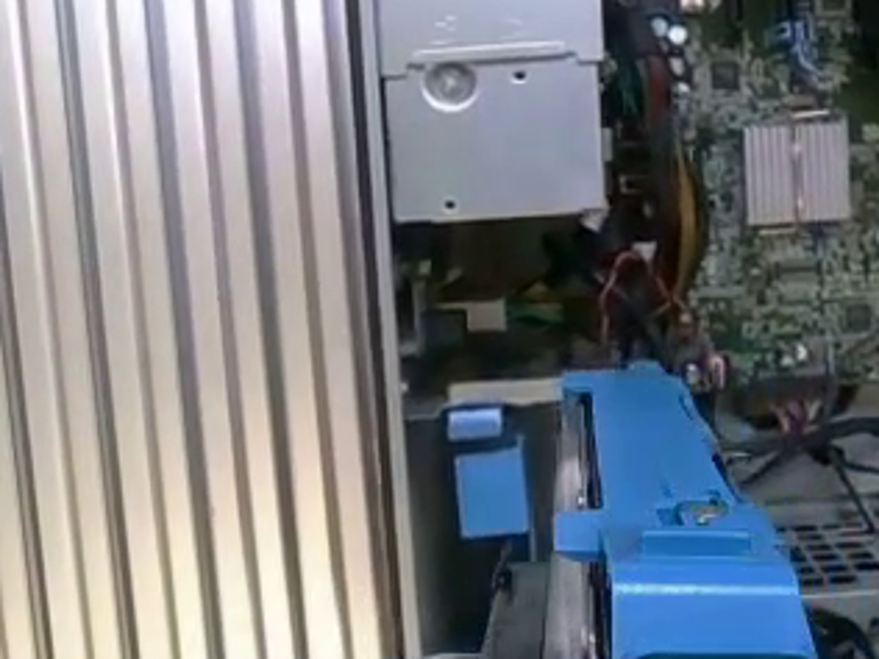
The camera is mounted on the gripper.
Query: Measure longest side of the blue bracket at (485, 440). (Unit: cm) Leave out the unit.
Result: 4.1
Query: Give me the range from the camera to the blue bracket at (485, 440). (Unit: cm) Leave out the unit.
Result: 33.7
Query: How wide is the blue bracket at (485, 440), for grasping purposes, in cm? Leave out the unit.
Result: 2.1
